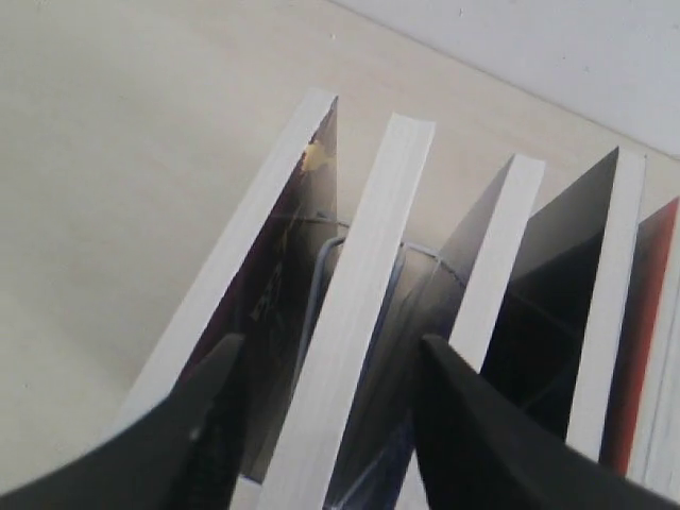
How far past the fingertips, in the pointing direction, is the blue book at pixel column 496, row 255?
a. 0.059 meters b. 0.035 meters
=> a
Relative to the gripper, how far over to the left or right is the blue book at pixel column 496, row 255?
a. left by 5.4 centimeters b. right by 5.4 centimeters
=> b
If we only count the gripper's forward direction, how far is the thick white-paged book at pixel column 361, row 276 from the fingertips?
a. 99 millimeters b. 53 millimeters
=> b
